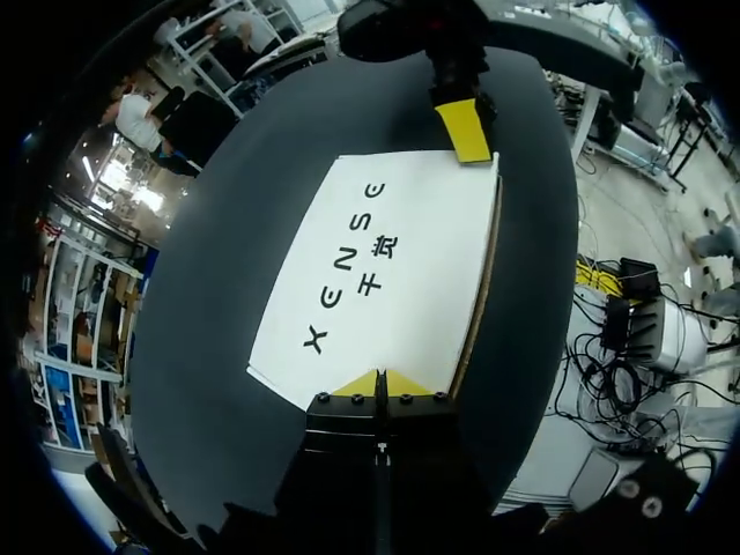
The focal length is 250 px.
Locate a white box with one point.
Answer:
[382,266]

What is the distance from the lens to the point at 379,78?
1.042ft

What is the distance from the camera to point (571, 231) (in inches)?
6.22

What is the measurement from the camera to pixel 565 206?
0.17 meters

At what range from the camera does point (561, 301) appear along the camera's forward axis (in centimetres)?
14.9

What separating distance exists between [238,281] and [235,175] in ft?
0.76

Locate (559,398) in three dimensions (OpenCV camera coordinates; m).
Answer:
(0.613, 0.387, 0.604)

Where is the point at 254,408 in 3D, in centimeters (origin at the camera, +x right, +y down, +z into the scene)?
(-12.7, 12.4, 20.0)

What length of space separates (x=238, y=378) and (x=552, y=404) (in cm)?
89.3

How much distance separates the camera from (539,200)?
17.5cm

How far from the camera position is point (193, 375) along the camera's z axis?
242 mm

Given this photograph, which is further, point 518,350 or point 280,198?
point 280,198

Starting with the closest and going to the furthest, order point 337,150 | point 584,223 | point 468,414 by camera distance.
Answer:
point 468,414 → point 337,150 → point 584,223

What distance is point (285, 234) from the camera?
0.25m

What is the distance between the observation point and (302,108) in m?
0.35

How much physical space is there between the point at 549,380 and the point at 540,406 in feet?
0.07

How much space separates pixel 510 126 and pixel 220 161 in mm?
551

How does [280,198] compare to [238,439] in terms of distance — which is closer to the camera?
[238,439]
